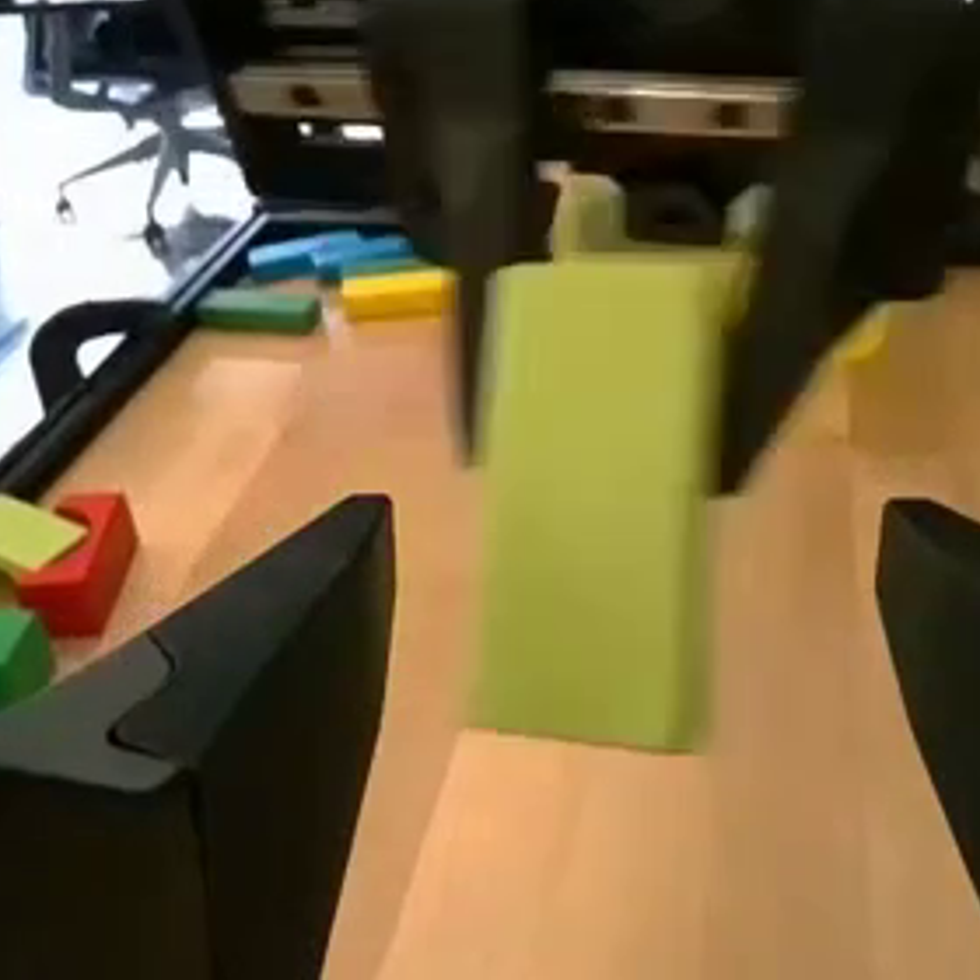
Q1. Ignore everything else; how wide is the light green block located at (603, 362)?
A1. The real-world width of the light green block located at (603, 362) is close to 2.9 cm.

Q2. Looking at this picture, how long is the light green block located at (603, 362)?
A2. The real-world length of the light green block located at (603, 362) comes to approximately 6.2 cm.

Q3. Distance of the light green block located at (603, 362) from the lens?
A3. The distance between the lens and the light green block located at (603, 362) is 14.7 cm.

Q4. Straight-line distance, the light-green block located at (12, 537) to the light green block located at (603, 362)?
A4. The light-green block located at (12, 537) and the light green block located at (603, 362) are 40.6 cm apart.

